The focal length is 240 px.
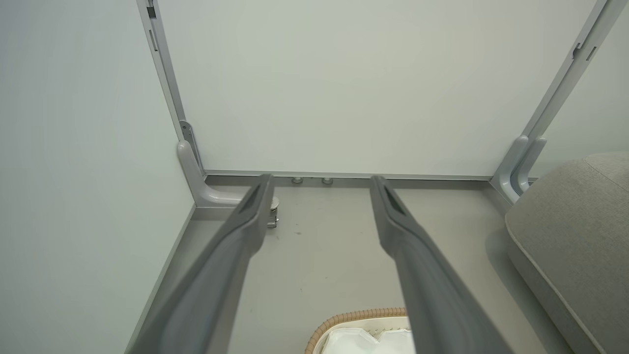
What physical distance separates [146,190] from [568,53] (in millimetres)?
993

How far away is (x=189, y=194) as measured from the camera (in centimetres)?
57.9

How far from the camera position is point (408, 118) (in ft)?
2.134

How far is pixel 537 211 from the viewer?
49.7 cm

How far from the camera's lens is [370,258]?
61.4 cm

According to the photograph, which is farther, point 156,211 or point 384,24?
point 384,24

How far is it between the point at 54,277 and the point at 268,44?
0.508 meters

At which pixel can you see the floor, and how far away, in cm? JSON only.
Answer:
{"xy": [319, 265], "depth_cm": 58.8}

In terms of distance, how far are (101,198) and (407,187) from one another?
32.06 inches

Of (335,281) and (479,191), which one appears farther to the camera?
(479,191)

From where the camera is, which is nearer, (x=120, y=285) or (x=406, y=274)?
(x=406, y=274)

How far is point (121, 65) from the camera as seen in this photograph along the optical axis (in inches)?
13.15

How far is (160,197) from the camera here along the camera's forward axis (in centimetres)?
45.3

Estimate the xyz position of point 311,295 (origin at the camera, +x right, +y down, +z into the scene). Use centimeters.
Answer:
(-1.1, 28.2, 52.9)

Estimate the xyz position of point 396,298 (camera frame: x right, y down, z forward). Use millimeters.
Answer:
(180, 294, 536)

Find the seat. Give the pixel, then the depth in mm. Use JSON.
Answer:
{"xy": [570, 221], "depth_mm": 430}

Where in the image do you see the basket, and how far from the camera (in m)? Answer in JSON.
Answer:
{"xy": [354, 315], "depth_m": 0.360}

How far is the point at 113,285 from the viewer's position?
33.2 centimetres

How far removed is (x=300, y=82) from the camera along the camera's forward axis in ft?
1.874

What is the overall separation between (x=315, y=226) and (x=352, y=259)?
5.38 inches
